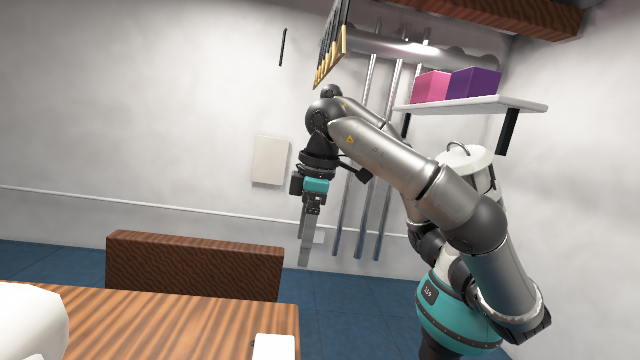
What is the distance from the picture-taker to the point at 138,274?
1.659 m

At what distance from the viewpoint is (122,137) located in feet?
8.280

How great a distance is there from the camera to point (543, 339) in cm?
199.4

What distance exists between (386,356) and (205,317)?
151.0cm

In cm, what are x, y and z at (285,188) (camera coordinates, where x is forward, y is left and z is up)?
(278.8, 34.6, -8.5)

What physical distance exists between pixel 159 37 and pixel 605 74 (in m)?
3.357

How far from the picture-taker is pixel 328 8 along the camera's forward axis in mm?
2477

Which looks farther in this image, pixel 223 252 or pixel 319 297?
pixel 319 297

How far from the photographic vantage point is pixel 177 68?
245.1cm

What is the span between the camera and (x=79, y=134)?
248.0cm

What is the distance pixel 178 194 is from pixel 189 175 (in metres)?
0.220

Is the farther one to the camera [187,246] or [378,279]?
[378,279]

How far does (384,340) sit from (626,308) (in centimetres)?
146.4

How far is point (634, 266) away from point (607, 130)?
0.839 metres

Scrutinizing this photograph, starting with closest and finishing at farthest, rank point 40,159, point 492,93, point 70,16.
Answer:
point 492,93
point 70,16
point 40,159

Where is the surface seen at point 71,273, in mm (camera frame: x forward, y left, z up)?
(2306, 2061, -776)

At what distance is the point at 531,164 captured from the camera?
229.6cm

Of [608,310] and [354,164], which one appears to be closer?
[608,310]

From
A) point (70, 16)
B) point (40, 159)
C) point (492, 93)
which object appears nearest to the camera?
point (492, 93)

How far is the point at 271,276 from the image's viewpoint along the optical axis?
5.757 ft

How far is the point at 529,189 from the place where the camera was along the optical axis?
7.482 feet

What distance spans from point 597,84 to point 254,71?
2579 millimetres

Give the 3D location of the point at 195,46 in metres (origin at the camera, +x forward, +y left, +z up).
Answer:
(2.429, 1.088, 1.166)
